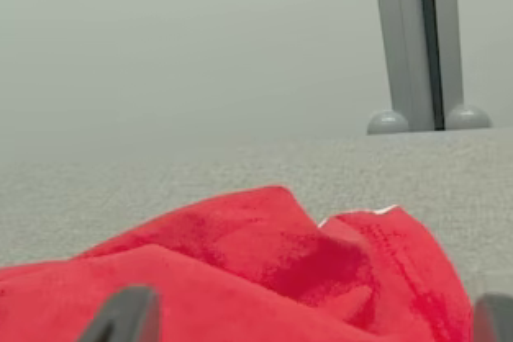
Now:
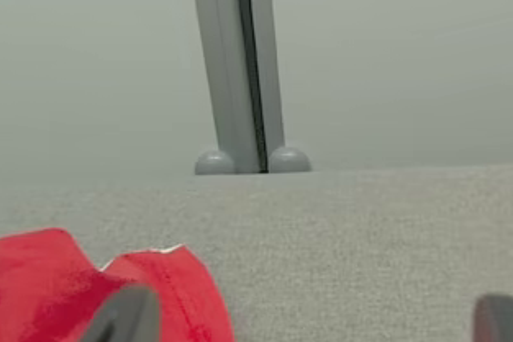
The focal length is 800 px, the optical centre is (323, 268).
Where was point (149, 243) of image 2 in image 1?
[355, 204]
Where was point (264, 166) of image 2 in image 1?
[441, 125]
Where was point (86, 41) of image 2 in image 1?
[256, 1]
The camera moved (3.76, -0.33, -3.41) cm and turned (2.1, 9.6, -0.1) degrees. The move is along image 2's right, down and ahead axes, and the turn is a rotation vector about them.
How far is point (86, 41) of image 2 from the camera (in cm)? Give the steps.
Match in image 1: (256, 1)
Lens distortion: small
With the camera's turn undone = (256, 1) rotated by (-2.1, -9.6, 0.1) degrees = (120, 26)
Parallax in x = 120 - 86 = 34 px
Pixels from centre = 120 - 323 = -203 px
Depth = (focal length * move right - pixels from centre * move ahead) / parallax = (800 * 3.76 - (-203) * (-3.41)) / 34 = (3008 - 692.23) / 34 = 2315.77 / 34 = 68.1 cm
